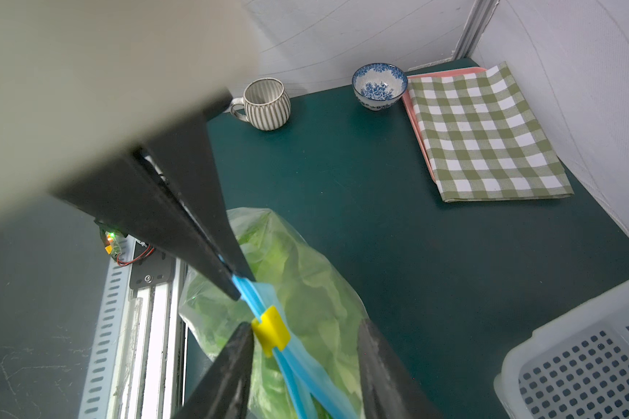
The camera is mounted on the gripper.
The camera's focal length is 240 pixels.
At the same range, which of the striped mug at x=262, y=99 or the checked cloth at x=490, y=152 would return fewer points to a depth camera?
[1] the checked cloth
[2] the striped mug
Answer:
2
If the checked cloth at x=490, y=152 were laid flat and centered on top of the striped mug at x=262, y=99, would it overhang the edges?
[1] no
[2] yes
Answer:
2
